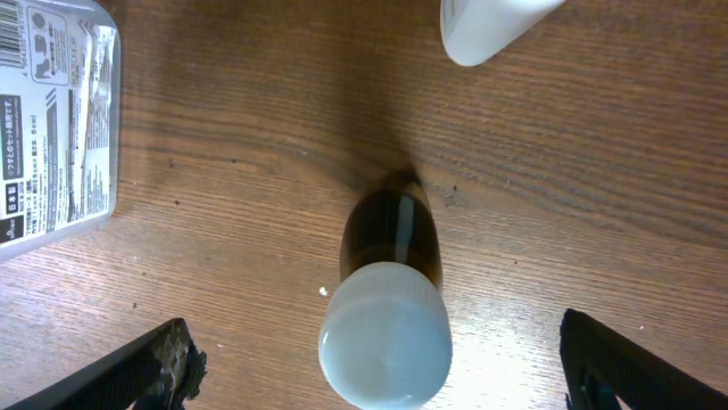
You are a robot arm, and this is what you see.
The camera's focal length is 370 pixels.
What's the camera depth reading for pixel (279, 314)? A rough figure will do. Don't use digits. Twenty centimetres
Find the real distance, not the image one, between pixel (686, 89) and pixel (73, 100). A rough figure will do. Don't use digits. Twenty-six centimetres
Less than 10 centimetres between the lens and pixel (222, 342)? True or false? False
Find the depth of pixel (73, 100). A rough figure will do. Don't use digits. Fifteen centimetres
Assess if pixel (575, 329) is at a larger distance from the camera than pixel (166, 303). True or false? False
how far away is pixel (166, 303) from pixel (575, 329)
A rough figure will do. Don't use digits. Twenty-one centimetres
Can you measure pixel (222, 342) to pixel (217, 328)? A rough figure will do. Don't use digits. One centimetre
